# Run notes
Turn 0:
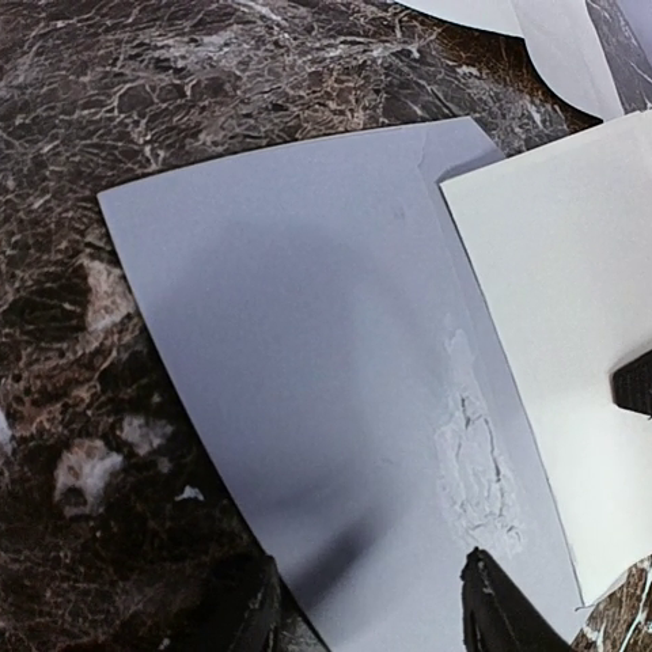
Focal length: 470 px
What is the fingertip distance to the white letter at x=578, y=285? 114 mm
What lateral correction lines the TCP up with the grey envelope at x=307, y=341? 16 mm to the left
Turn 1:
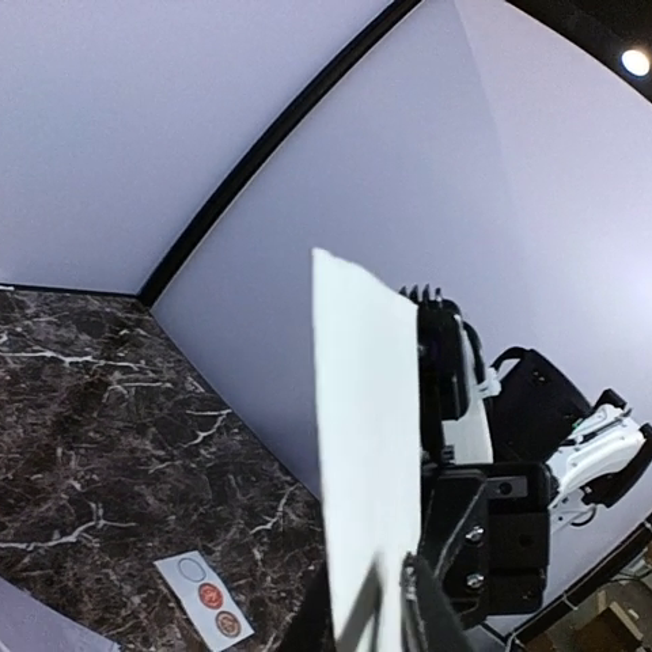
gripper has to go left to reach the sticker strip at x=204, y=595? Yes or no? yes
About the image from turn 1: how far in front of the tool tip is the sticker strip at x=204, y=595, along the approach 203 mm
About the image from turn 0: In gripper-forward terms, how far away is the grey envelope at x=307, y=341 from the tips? 37 mm
